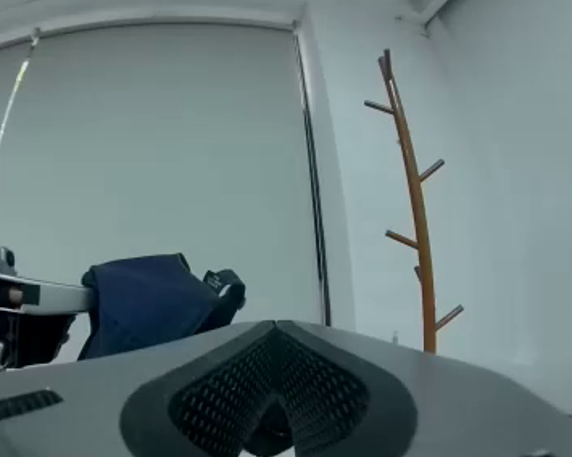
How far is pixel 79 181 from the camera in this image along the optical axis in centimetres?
88.0

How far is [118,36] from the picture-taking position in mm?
927

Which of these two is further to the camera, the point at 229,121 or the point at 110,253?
the point at 229,121

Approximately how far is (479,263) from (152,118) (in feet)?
5.75

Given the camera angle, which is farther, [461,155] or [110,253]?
[461,155]

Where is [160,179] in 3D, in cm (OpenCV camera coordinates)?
(-54.3, -20.2, 96.4)

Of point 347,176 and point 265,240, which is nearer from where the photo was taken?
point 347,176

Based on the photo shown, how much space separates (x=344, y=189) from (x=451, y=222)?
591 mm

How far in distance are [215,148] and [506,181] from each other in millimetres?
1469

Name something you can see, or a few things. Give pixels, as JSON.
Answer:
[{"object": "cap", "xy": [149, 303]}]

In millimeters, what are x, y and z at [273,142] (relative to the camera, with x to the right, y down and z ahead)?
(-61, -406, 1096)

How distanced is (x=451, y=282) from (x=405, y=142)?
805 mm

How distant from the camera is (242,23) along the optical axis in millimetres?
1059

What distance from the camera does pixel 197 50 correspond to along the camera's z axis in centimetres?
102.4

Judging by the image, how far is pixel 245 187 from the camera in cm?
105.5

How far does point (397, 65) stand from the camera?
107.9 centimetres

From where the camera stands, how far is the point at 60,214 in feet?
2.80

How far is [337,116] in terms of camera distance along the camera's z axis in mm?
956
